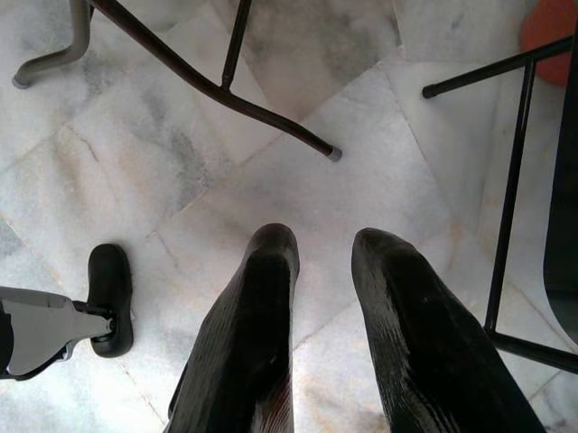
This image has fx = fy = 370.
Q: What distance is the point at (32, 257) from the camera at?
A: 66.9 centimeters
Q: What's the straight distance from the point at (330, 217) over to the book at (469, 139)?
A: not visible
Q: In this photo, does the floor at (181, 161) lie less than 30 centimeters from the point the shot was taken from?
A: nope
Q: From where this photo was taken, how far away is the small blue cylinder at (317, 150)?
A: no small blue cylinder visible
